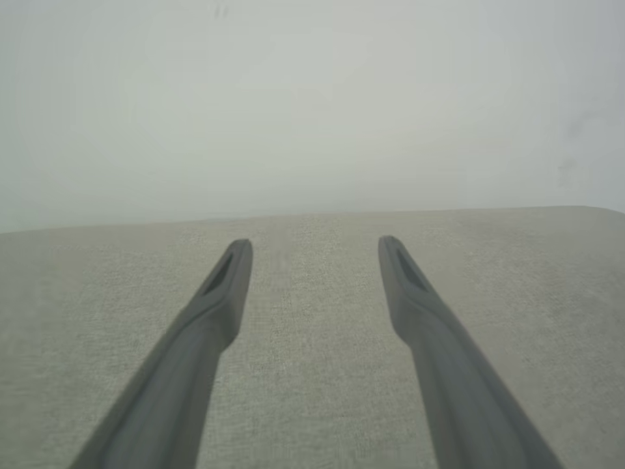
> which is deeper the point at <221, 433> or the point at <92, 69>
The point at <92, 69>.
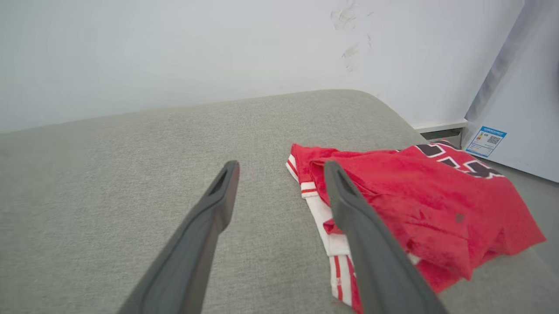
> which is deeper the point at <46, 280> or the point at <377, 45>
The point at <377, 45>.
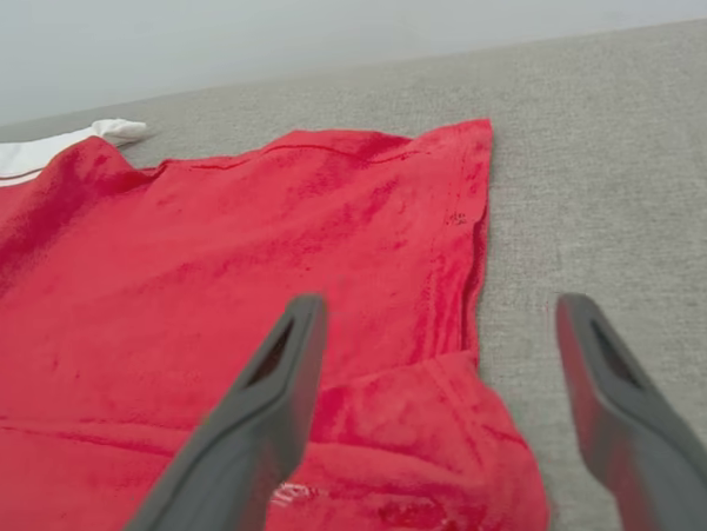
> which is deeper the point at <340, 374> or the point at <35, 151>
The point at <35, 151>.
